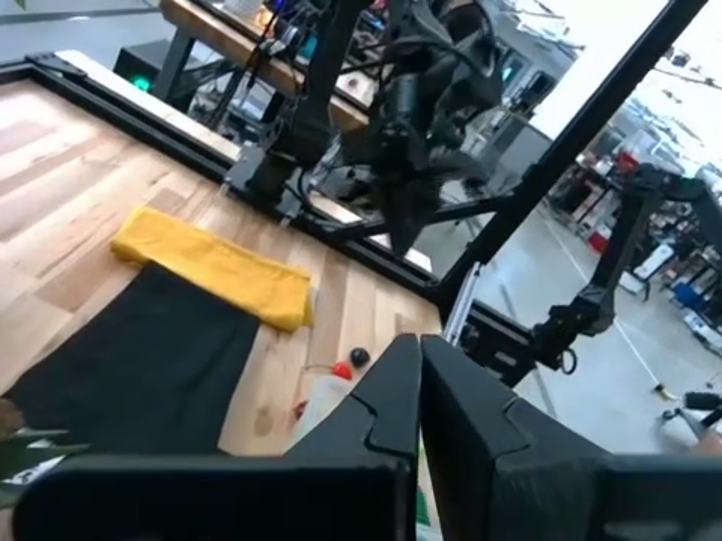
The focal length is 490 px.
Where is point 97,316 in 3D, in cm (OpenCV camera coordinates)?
(-24.3, 4.3, 45.8)

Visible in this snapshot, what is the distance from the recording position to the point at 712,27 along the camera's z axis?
4.029 m

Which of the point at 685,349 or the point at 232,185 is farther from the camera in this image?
the point at 685,349

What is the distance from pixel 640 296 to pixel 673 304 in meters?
0.447

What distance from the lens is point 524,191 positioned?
2.504ft

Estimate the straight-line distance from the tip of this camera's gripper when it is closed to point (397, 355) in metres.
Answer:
0.019

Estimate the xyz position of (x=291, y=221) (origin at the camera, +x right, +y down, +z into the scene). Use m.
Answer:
(-0.113, -0.079, 0.799)

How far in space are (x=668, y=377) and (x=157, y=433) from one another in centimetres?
464.1

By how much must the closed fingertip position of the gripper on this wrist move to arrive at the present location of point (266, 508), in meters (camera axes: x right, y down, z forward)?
(-0.022, -0.003, -0.073)

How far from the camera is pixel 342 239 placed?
83.2cm

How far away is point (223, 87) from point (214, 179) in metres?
1.891

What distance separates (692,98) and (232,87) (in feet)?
13.560

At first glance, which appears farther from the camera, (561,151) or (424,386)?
(561,151)

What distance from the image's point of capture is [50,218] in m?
0.530

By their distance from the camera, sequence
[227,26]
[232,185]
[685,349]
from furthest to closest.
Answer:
[685,349] > [227,26] > [232,185]

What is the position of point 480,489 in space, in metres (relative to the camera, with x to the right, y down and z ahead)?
(0.016, 0.029, 0.063)

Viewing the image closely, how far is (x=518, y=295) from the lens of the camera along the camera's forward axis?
3706 mm

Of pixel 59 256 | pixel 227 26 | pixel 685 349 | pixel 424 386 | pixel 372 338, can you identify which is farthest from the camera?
pixel 685 349

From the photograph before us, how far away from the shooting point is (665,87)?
14.454ft

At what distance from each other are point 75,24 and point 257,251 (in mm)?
3346

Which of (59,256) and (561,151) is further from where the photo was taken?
(561,151)

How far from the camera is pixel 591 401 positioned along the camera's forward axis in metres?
3.072

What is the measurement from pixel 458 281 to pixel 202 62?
1.604 meters

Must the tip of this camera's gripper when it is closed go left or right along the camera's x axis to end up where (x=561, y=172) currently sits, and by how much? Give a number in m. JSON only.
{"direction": "right", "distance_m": 0.295}

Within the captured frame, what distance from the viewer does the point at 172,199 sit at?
68.4 cm

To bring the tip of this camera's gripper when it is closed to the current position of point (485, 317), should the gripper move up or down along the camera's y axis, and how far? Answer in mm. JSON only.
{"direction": "down", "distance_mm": 69}

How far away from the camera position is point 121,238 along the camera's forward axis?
0.541m
